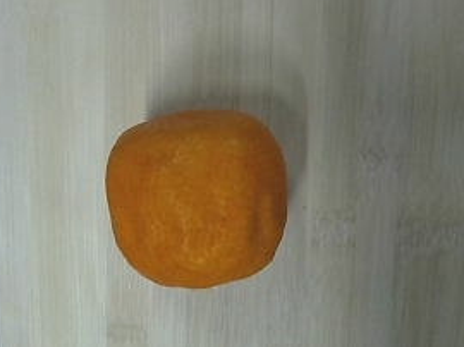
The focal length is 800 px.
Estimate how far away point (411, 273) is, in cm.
37.7
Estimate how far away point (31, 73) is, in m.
0.363
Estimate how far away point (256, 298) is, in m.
0.383
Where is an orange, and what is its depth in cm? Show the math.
Position in the image: (196, 176)
Opposite edges: (109, 199), (286, 199)
Apparent span = 286 - 109 = 177 px
Actual span ≈ 7.1 cm
Depth = focal length · actual span / apparent span = 800 · 7.1 / 177 = 32.1 cm
